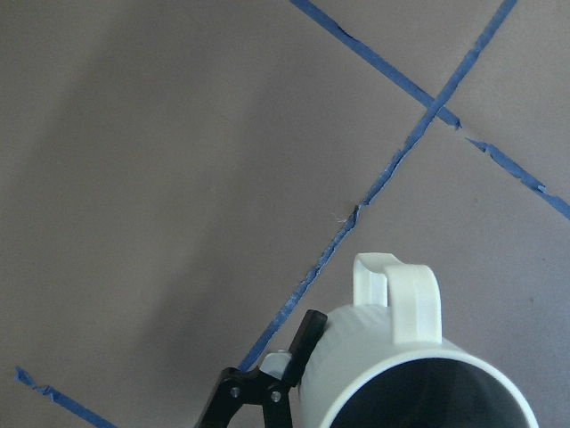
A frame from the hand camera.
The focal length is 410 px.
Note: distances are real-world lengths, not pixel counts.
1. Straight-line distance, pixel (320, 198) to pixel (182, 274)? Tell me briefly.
Best guess: 13.6 centimetres.
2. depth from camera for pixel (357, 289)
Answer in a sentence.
The depth is 21.0 centimetres.
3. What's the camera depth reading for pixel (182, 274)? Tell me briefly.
Approximately 35.8 centimetres.
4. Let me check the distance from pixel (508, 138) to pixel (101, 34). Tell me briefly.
Around 35.5 centimetres, point to point.
